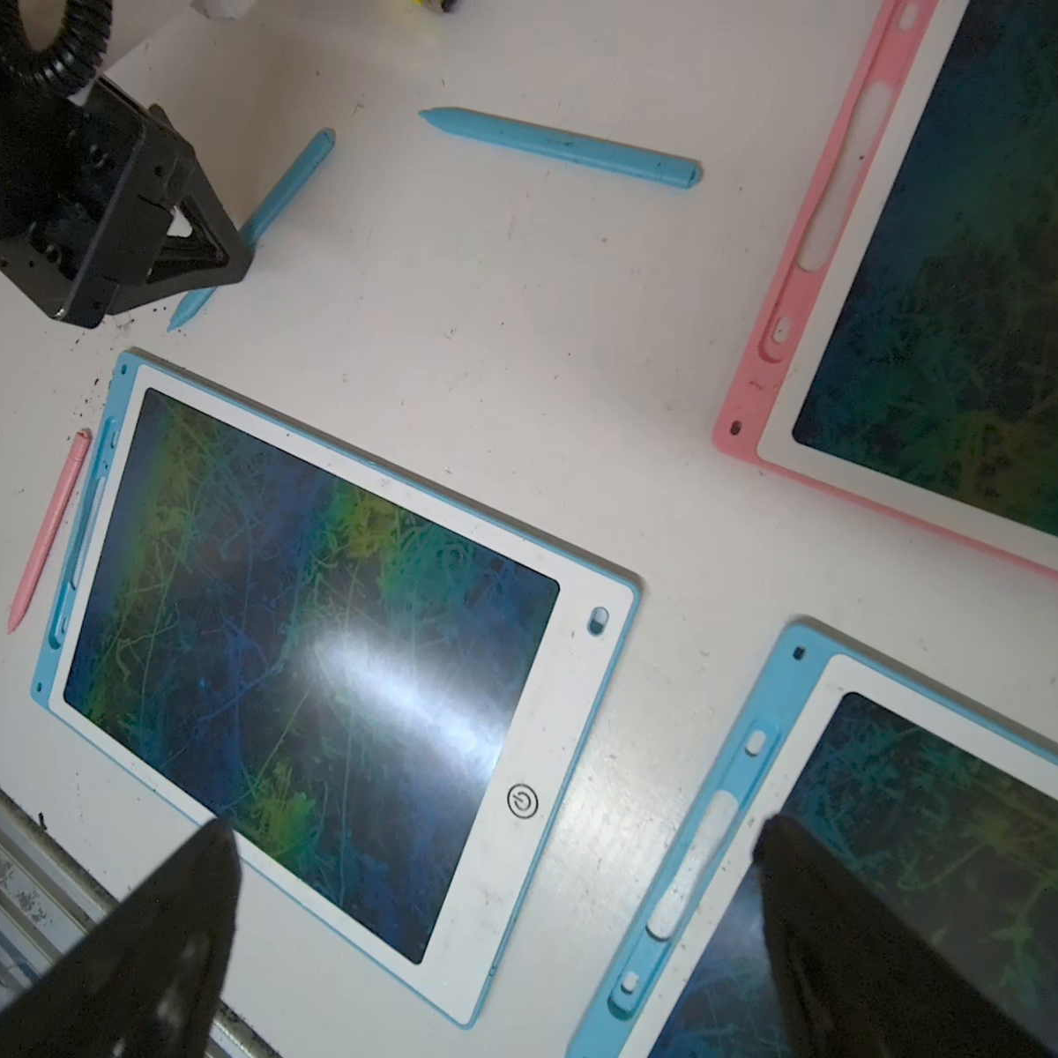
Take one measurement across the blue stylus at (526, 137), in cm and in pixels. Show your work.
Real size ≈ 12.1 cm
Edge pixels: (420, 113), (701, 177)
Size in pixels = √((701 − 420)² + (177 − 113)²) = 288 px
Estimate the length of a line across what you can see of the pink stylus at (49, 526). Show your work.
Real size ≈ 12.3 cm
Edge pixels: (10, 633), (86, 428)
Size in pixels = √((86 − 10)² + (633 − 428)²) = 219 px
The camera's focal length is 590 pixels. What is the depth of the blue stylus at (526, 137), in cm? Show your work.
Distance from the camera = focal length × real size / size in pixels = 590 × 12.1 / 288 = 24.8 cm
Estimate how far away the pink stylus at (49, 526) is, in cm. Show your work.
Distance from the camera = focal length × real size / size in pixels = 590 × 12.3 / 219 = 33.1 cm
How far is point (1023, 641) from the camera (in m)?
0.189
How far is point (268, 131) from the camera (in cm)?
27.9
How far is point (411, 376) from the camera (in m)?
0.257
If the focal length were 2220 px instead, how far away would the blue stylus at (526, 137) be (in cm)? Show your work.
Distance from the camera = focal length × real size / size in pixels = 2220 × 12.1 / 288 = 93.3 cm
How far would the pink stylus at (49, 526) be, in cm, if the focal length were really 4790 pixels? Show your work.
Distance from the camera = focal length × real size / size in pixels = 4790 × 12.3 / 219 = 269.0 cm
